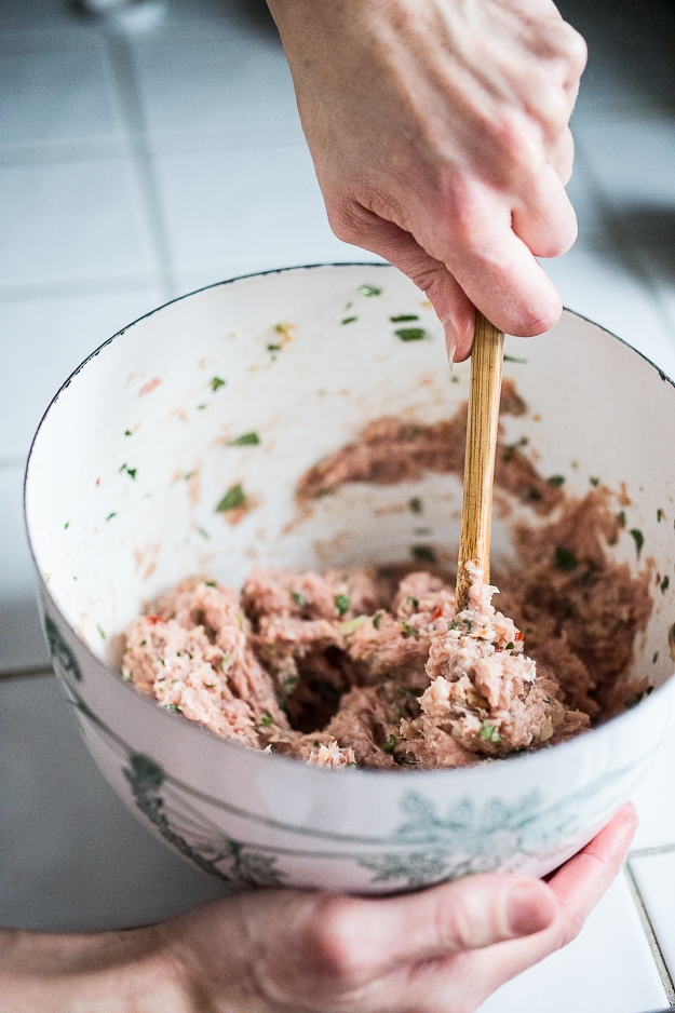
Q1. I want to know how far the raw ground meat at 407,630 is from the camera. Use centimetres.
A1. 52.8

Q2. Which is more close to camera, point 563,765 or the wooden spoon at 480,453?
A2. point 563,765

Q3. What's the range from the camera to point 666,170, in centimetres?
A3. 75.2

